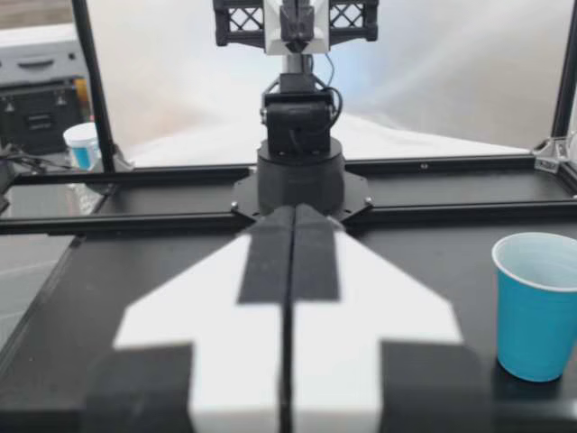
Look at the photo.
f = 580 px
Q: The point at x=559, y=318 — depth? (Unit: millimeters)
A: 493 millimeters
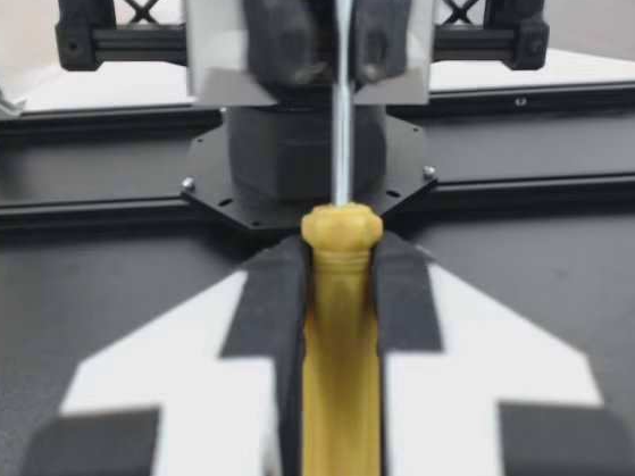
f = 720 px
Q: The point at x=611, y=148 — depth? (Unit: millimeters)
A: 652 millimeters
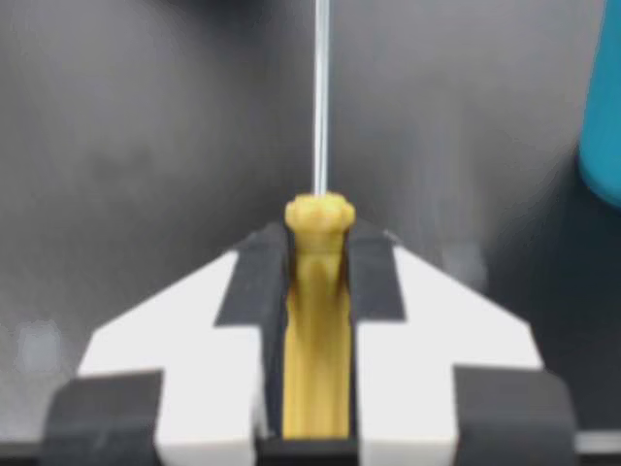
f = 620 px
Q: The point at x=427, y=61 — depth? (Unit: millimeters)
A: 361 millimeters
